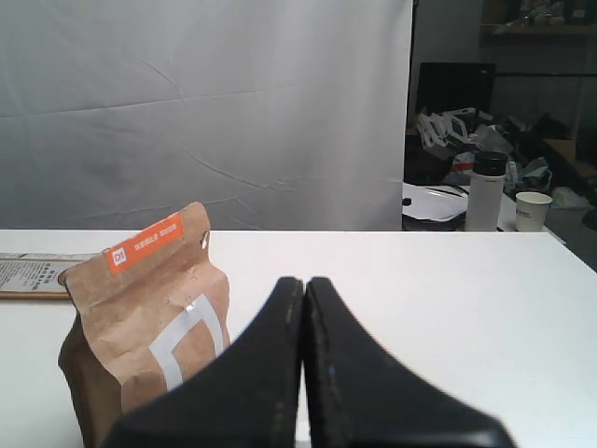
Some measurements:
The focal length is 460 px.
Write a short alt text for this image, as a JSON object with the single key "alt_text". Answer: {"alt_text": "Brown paper bag on a white tabletop, seen from above a dark robotic gripper"}
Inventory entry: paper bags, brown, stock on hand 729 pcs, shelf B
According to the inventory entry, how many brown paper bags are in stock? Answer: 729 pcs
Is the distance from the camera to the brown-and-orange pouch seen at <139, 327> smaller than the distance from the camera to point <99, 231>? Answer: yes
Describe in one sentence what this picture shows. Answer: A crumpled brown paper bag stands on a white table, with a dark gripper in the foreground and a pale partition and some clutter behind.
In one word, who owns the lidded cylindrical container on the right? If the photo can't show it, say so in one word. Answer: Unknown
